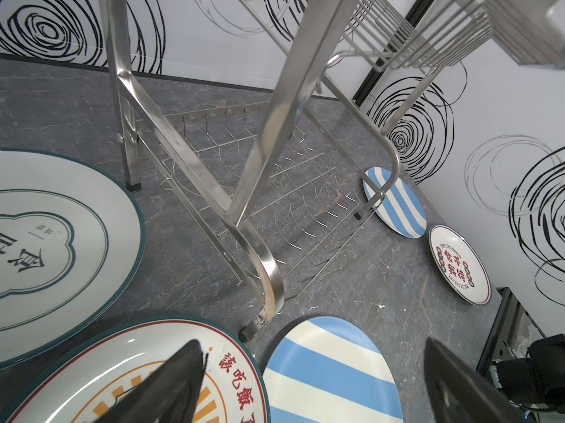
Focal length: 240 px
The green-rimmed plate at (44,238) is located 11.8 in from the end effector's fingertips.
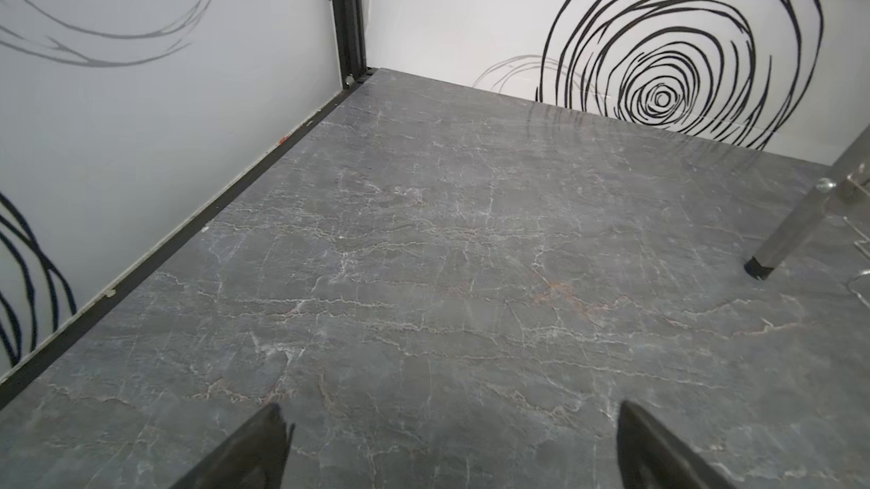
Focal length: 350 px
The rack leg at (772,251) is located 11.6 in from the end effector's fingertips.
